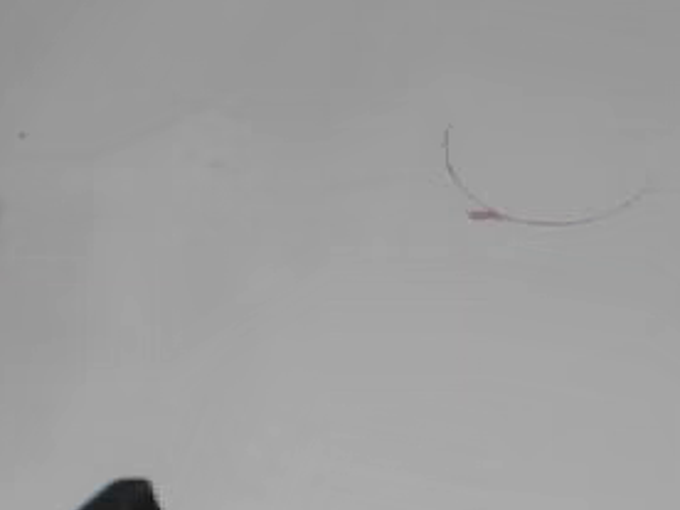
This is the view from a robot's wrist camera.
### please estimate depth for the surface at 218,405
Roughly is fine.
Roughly 0.39 m from the viewpoint.

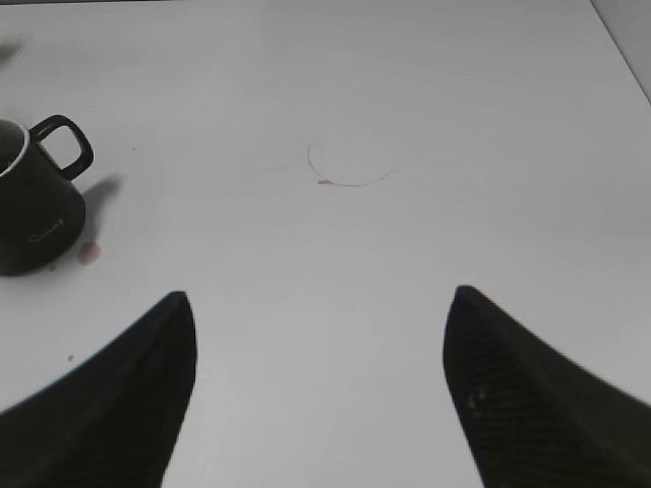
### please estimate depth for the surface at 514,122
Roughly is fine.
Roughly 0.47 m from the viewpoint.

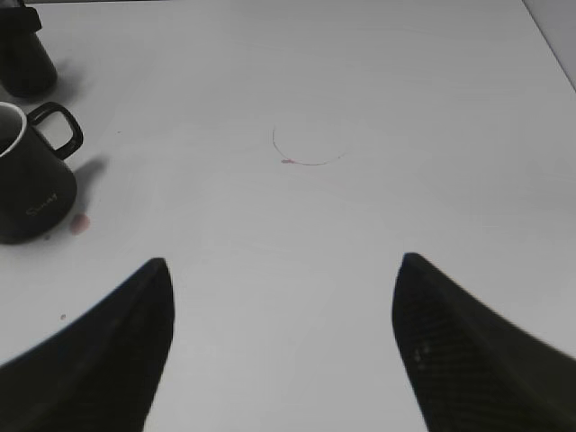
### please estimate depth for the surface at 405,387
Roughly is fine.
Roughly 0.30 m from the viewpoint.

